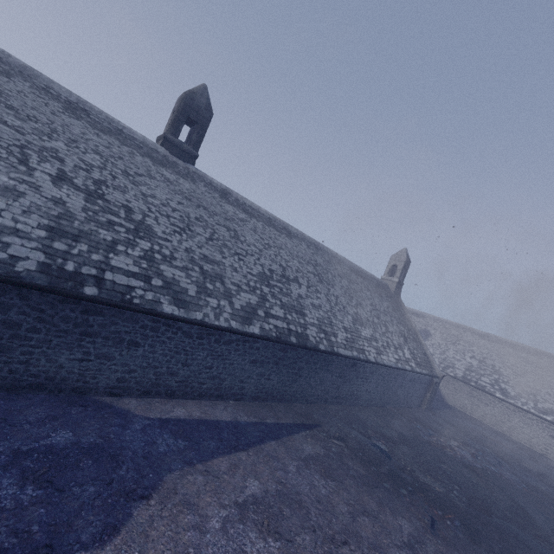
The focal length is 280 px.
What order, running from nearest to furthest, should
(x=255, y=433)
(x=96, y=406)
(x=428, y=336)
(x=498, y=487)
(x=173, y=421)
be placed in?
(x=96, y=406)
(x=173, y=421)
(x=255, y=433)
(x=498, y=487)
(x=428, y=336)

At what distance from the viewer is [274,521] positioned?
6.33 m

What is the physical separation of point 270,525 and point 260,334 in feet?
19.3

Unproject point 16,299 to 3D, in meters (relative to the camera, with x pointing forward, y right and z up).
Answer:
(6.62, -6.24, -0.53)

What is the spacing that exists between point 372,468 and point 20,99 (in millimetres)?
17990

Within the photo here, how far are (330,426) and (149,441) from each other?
8127mm

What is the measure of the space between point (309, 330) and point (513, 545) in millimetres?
9843

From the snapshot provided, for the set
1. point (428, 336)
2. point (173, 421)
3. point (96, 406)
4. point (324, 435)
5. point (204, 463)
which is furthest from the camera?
point (428, 336)

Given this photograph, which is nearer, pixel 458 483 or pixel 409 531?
pixel 409 531

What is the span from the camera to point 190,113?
549 inches

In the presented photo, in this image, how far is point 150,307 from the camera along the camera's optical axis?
27.4 feet

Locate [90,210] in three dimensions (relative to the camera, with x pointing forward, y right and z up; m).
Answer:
(8.80, -5.93, 2.10)

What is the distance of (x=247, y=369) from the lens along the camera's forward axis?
11234mm

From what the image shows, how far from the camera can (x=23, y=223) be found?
719 cm

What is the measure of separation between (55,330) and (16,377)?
4.64 ft

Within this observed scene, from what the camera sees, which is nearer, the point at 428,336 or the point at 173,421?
the point at 173,421

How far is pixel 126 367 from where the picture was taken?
8.46 meters

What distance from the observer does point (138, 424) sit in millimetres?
7676

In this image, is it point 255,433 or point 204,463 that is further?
point 255,433

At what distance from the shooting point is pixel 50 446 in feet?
19.5

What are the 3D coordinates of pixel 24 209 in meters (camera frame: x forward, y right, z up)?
(7.40, -6.74, 1.82)

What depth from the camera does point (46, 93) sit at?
10.4 meters

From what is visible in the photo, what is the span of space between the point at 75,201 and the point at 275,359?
9.26m
